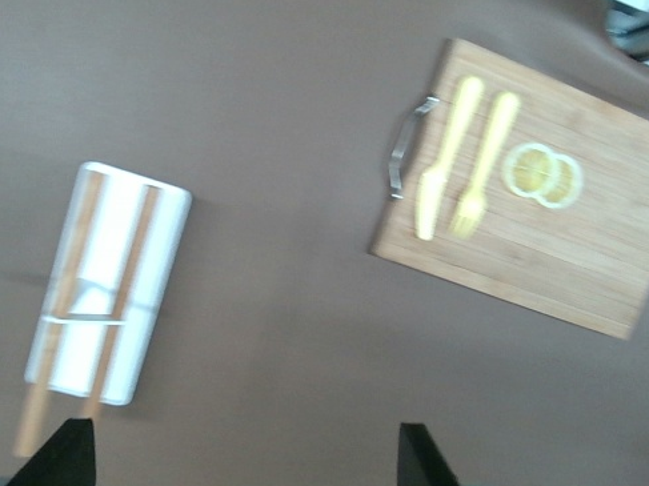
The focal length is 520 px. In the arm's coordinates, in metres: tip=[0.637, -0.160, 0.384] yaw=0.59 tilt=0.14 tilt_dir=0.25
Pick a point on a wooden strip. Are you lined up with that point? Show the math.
Wooden strip: at (96, 389)
Spot straight below the gripper: (221, 267)
Gap right in the image ≈ -0.112 m
Gap up in the image ≈ -0.089 m
Image right, in the arm's axes = (cos(yaw), sin(yaw)) = (cos(0.59), sin(0.59)) = (0.831, 0.556)
Image up, in the arm's axes = (-sin(yaw), cos(yaw)) = (-0.556, 0.831)
Move = gap right · image right + gap up · image up = -0.112 · (0.831, 0.556) + (-0.089) · (-0.556, 0.831) = (-0.044, -0.136) m
New position = tip + move = (0.637, -0.160) + (-0.044, -0.136) = (0.593, -0.296) m
Distance to move = √((-0.044)² + (-0.136)²) = 0.143 m
Lined up (within 0.02 m)? 0.143 ≥ 0.02, so no
